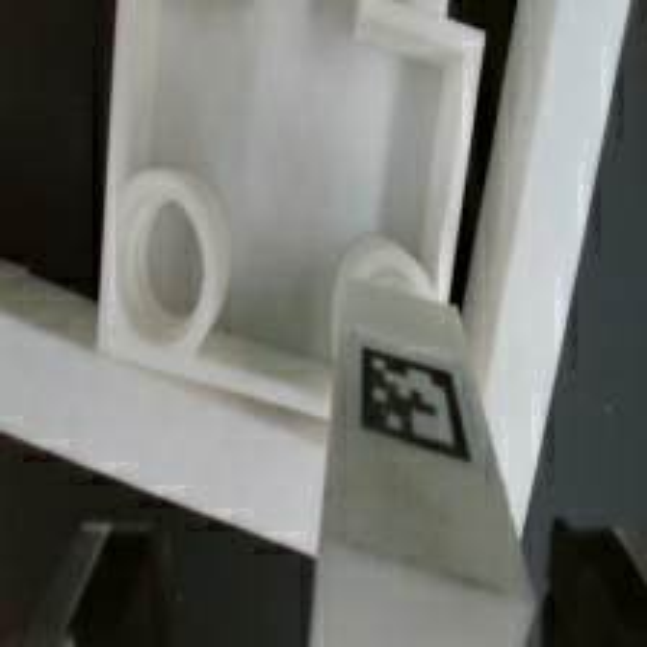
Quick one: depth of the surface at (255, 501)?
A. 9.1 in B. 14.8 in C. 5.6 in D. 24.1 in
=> C
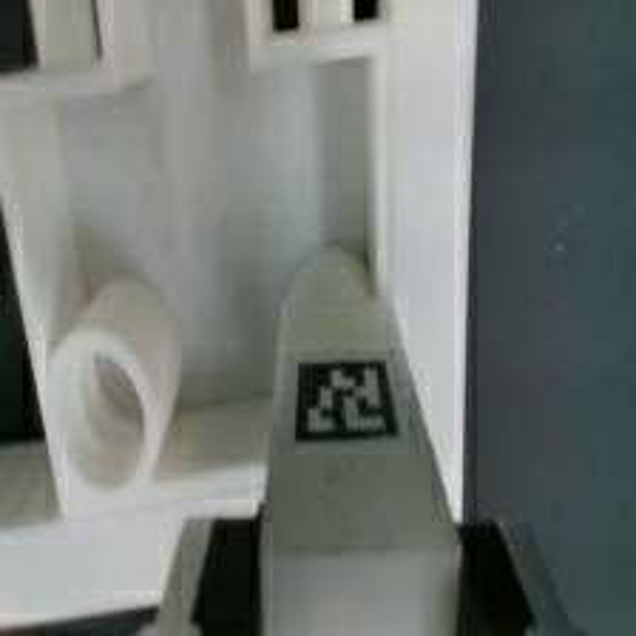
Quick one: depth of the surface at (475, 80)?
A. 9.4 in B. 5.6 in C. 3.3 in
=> B
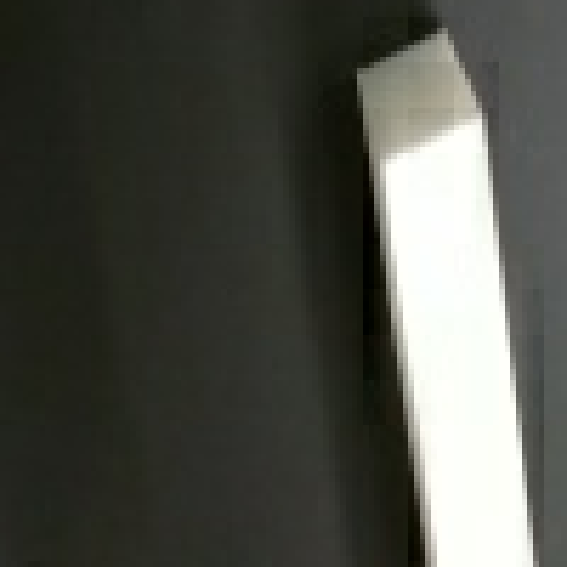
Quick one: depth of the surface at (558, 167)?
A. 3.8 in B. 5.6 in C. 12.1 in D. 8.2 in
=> D
